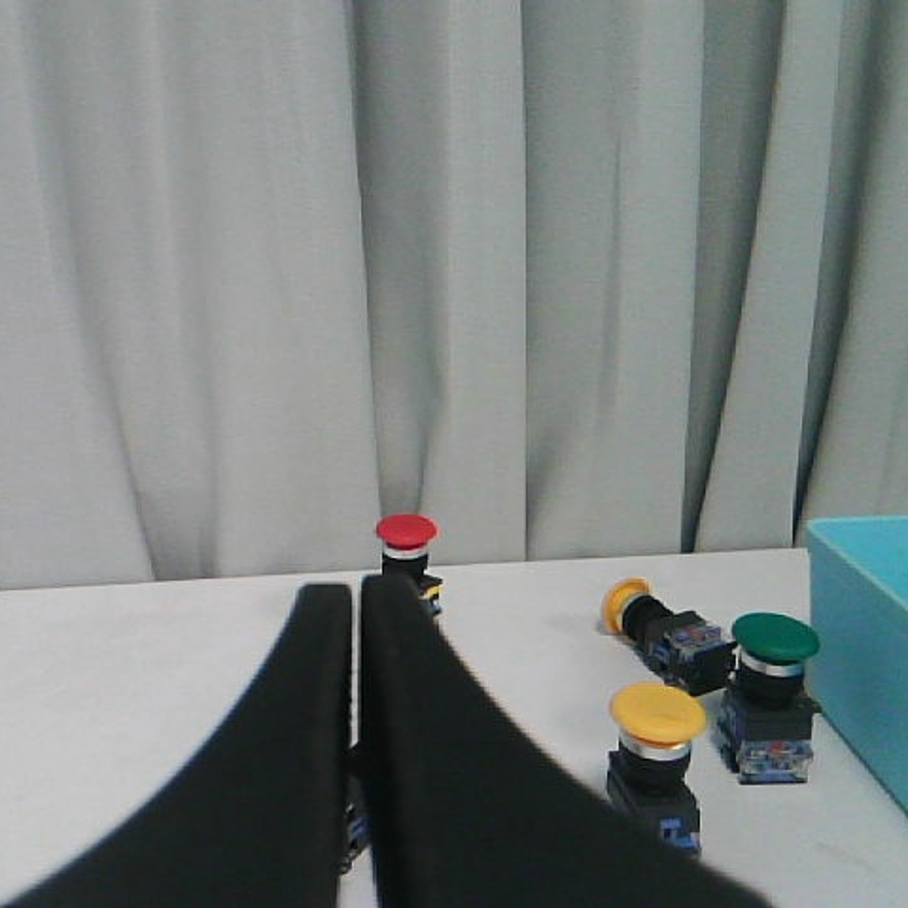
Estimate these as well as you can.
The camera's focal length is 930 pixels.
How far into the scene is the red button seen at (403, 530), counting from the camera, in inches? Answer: Maybe 22.2 in.
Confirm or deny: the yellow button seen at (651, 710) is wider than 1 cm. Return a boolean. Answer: true
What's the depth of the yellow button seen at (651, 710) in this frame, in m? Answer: 0.371 m from the camera.
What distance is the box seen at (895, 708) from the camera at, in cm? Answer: I'd say 42.4 cm.
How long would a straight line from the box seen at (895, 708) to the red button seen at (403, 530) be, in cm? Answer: Estimated: 26.7 cm.
